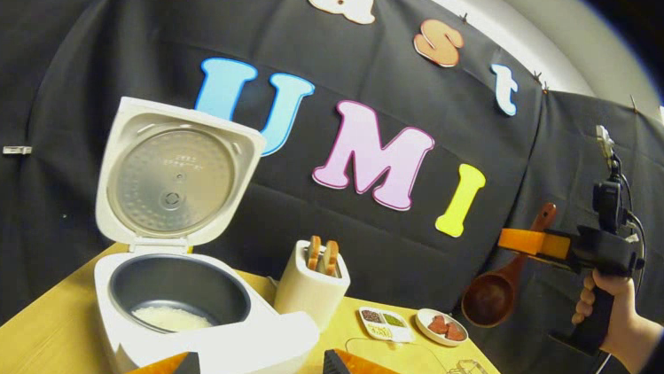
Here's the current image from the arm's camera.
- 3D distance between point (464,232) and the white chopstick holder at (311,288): 72.4 centimetres.
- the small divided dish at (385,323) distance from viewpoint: 67.8 centimetres.
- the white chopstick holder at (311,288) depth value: 52.3 centimetres.
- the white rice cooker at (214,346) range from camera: 18.9 centimetres.
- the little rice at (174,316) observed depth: 34.5 centimetres.
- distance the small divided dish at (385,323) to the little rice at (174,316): 55.2 centimetres.
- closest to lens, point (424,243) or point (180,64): Point (180,64).
